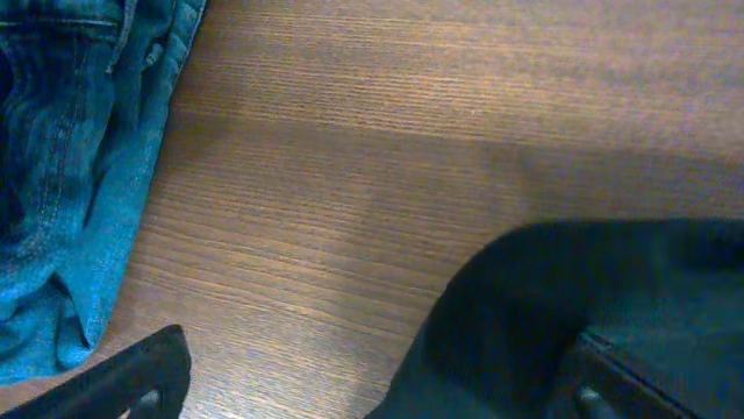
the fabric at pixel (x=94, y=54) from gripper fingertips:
20.7 centimetres
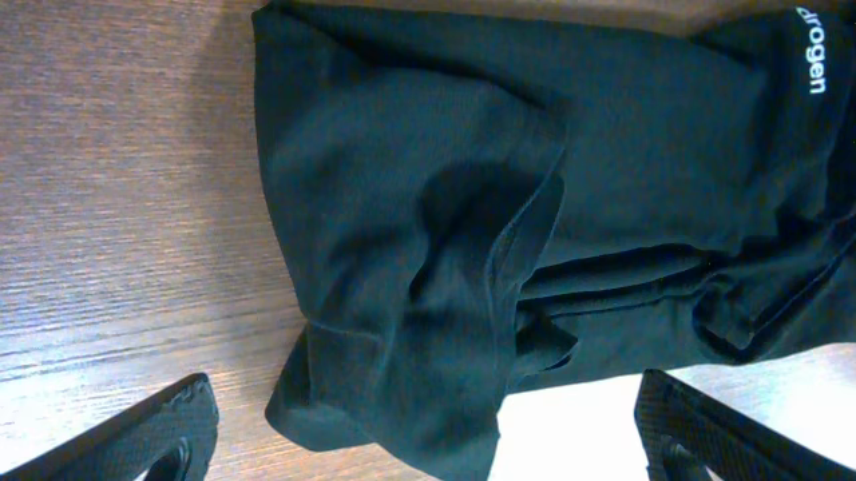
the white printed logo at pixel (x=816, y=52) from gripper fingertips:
28.7 centimetres
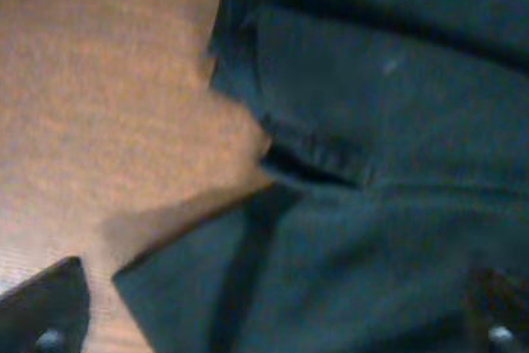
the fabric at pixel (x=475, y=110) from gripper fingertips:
14.7 centimetres
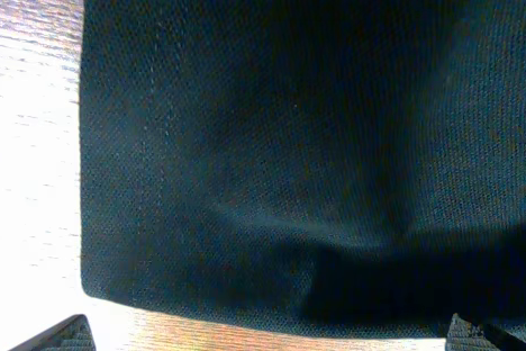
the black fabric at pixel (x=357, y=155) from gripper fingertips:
5.1 centimetres
